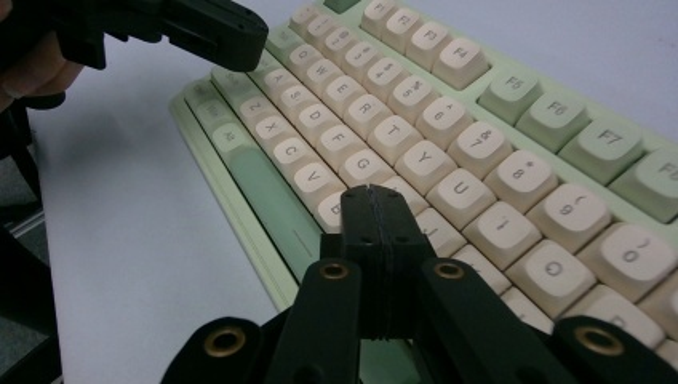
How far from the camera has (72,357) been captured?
15.3 cm

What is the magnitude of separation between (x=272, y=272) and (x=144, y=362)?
0.072m

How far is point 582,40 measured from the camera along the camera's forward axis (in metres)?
0.191

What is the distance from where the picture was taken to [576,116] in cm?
12.0

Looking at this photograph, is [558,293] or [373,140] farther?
[373,140]

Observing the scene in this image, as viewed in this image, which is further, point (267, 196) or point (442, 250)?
point (267, 196)

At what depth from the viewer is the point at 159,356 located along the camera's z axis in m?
0.145

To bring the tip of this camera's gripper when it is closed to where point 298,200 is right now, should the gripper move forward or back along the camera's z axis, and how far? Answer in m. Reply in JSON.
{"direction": "forward", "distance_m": 0.029}

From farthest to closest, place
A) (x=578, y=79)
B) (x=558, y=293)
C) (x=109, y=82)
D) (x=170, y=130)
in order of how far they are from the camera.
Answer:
(x=109, y=82), (x=170, y=130), (x=578, y=79), (x=558, y=293)

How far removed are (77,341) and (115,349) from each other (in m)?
0.022

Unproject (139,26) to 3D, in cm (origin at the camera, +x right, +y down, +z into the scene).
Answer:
(-8.4, -7.0, 14.6)

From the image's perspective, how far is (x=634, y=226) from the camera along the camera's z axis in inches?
3.92

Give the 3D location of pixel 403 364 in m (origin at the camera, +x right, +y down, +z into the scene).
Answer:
(0.017, 0.045, 0.091)

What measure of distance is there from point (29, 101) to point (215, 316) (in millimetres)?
167

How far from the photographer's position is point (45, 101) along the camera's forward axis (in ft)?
0.648

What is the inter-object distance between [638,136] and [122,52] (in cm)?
35.3

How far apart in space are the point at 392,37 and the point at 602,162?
10.8 cm

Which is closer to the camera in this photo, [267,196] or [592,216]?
[592,216]

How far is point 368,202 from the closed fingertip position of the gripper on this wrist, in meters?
0.026

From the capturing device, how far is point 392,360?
9.0cm

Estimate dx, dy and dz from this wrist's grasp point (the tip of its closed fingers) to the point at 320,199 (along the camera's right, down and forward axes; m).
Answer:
(-0.016, -0.004, 0.023)

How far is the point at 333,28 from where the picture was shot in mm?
188

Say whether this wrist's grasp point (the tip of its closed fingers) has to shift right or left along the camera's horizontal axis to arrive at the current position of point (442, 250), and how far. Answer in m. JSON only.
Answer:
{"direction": "right", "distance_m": 0.025}

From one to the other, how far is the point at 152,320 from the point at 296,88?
0.127 metres

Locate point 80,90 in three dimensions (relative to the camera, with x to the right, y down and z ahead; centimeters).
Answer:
(-20.6, -8.1, 27.6)

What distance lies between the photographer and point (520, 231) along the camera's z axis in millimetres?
110

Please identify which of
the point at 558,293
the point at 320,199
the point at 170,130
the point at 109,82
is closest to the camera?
the point at 558,293
